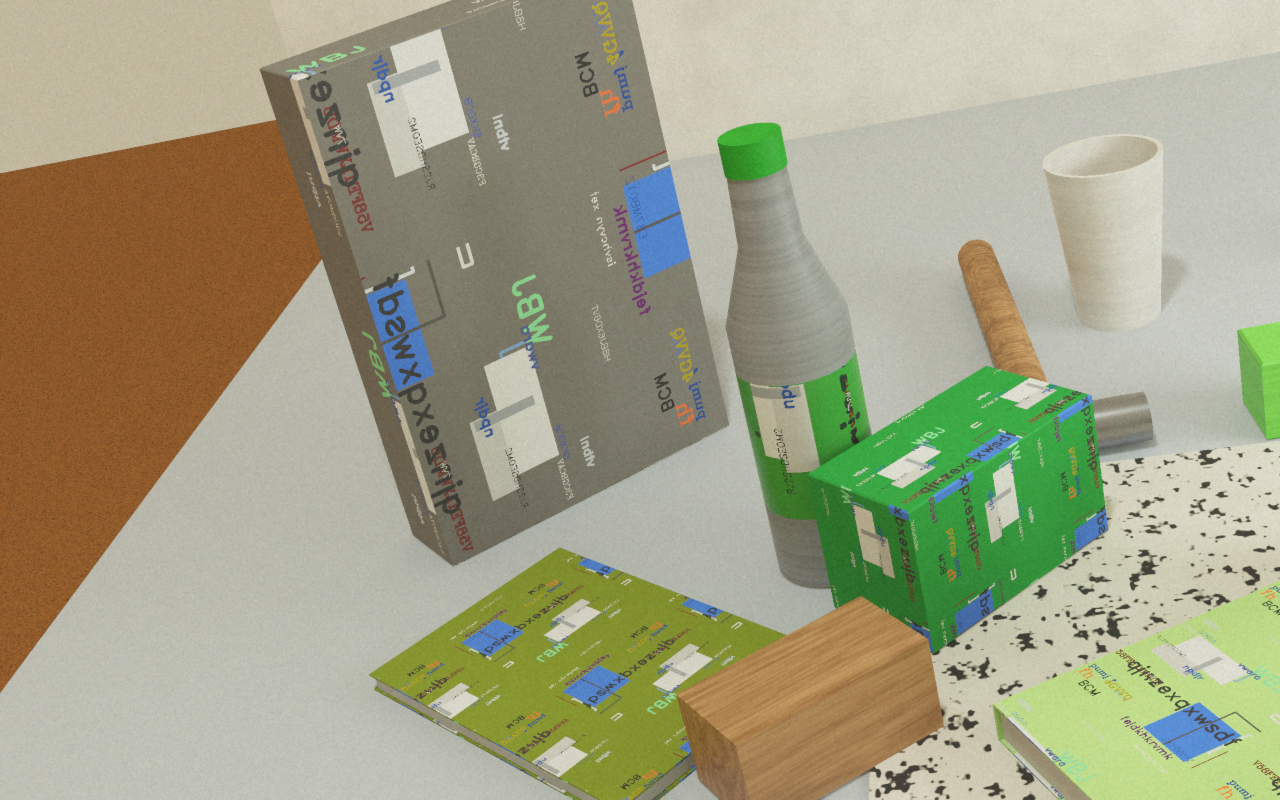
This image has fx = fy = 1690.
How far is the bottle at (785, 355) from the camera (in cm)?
80.3
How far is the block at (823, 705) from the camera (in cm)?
72.6
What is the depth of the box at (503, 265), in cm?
96.6
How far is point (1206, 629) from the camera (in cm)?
72.0
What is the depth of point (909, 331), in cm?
110.1
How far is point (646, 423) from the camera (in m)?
1.004
